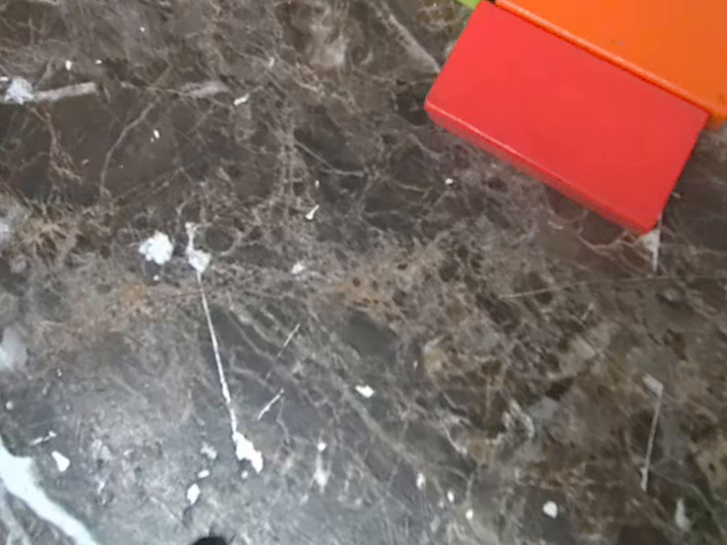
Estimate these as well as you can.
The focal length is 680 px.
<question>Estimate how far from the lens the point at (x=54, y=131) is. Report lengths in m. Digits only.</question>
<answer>0.204</answer>
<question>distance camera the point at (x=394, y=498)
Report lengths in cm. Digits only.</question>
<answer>17.6</answer>
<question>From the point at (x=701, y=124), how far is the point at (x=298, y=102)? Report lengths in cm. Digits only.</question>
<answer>10.3</answer>
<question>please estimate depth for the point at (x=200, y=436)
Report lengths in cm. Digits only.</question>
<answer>18.9</answer>
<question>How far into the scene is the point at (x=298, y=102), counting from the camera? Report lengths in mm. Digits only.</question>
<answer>185</answer>
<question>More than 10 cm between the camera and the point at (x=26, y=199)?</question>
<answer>yes</answer>
